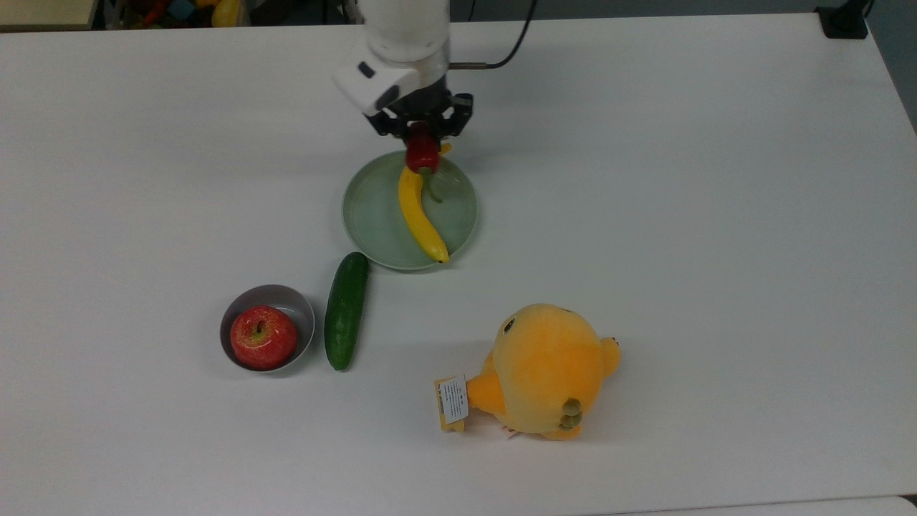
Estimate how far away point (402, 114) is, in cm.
77.2
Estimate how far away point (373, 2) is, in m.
0.576
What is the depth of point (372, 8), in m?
0.586
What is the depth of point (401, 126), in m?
0.801
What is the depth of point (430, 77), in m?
0.677
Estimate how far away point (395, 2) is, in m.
0.570
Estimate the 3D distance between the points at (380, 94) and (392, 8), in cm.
9.9
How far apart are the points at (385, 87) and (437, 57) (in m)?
0.061
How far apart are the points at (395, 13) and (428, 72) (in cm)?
9.4
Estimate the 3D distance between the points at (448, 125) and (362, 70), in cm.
18.4
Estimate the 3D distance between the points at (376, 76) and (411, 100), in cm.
6.9
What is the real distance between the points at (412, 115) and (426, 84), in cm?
8.9
